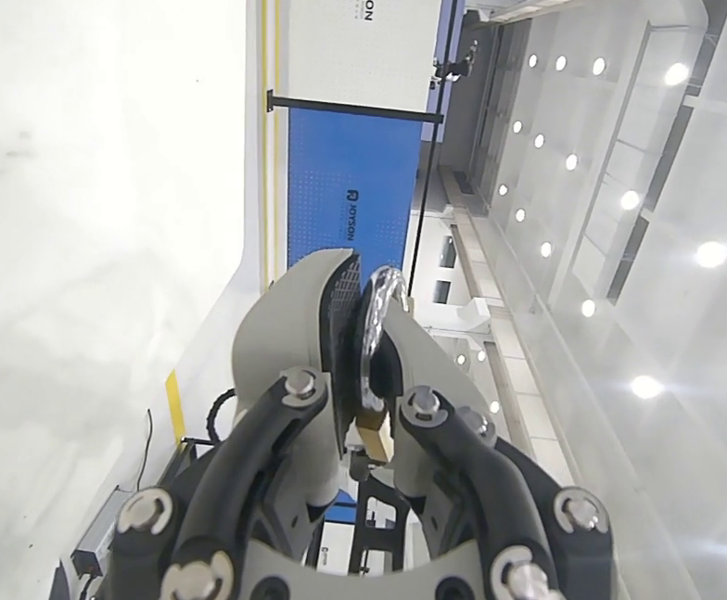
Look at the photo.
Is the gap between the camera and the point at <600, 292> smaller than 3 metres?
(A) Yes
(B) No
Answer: B
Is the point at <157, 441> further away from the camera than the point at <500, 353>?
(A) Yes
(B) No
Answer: B
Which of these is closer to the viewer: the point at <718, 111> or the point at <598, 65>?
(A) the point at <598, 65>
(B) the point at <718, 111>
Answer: B
